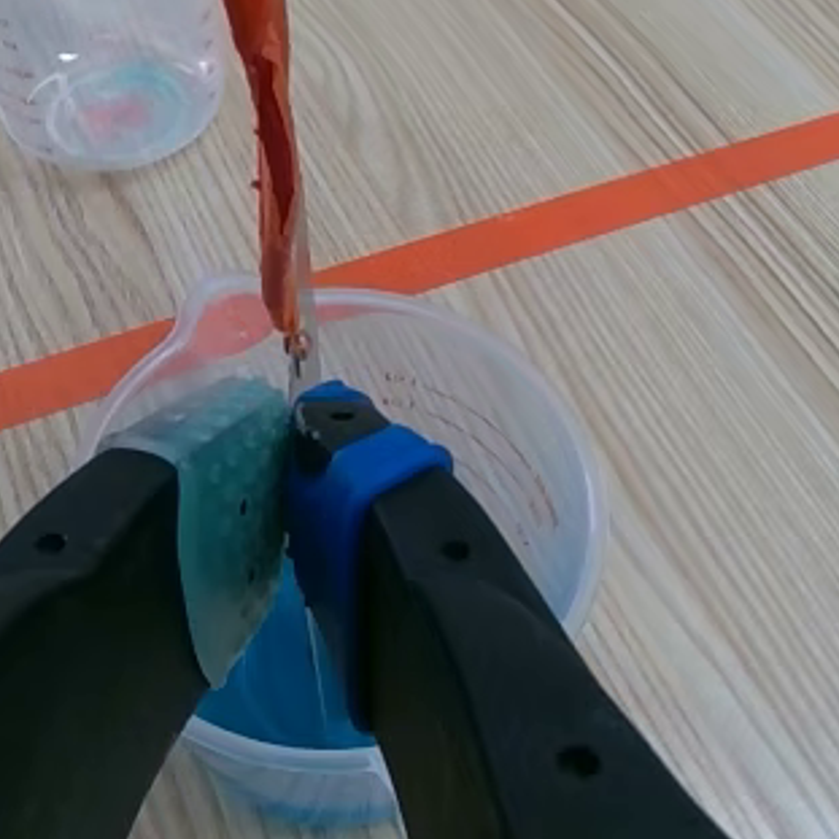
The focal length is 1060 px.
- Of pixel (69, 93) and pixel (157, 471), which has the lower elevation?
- Pixel (69, 93) is lower.
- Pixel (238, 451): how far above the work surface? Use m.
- It's 0.152 metres up.
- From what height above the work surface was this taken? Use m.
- It's 0.249 metres up.
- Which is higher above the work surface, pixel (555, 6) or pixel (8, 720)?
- Pixel (8, 720) is higher.
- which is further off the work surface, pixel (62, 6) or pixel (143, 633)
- Pixel (143, 633) is higher.
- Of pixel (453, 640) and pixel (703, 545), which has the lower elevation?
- Pixel (703, 545) is lower.
